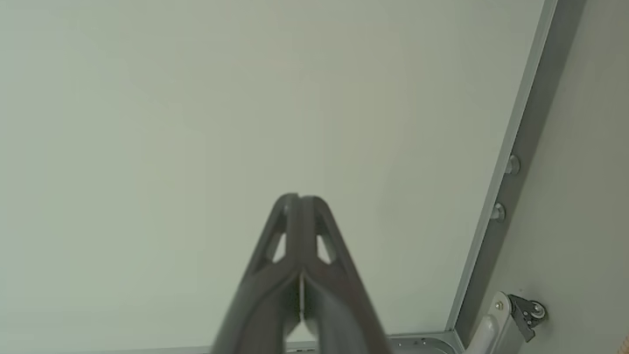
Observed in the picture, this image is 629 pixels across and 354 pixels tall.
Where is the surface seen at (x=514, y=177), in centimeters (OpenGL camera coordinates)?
(37.9, 0.0, -83.5)

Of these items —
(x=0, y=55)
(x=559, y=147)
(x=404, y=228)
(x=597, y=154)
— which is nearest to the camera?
(x=0, y=55)

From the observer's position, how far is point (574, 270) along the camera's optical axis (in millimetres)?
684

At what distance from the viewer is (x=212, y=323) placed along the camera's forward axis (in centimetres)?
85.0

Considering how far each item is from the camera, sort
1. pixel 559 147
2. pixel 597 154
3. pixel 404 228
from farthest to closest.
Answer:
pixel 404 228
pixel 559 147
pixel 597 154

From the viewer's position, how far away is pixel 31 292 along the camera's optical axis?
750 millimetres

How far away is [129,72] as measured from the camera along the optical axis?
589 millimetres

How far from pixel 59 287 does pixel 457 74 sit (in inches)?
30.64

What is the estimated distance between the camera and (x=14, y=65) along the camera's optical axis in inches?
21.87

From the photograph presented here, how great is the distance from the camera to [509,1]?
0.61m

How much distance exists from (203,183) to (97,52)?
25.1 cm

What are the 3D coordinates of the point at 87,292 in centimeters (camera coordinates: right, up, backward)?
(-42.3, -21.6, -76.9)

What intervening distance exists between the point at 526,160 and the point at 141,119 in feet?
2.19

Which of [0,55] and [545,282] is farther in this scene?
[545,282]

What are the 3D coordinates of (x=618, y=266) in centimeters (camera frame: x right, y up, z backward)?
(41.4, -12.2, -60.3)

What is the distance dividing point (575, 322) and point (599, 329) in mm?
51

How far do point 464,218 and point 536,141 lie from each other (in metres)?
0.18

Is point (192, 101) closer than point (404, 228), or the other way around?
point (192, 101)

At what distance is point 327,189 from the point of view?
73.6 cm

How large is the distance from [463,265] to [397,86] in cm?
41.3

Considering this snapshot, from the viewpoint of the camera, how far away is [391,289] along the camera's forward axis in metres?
0.88

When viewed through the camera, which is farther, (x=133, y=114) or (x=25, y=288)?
(x=25, y=288)

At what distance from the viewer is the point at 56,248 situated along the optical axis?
2.331 ft
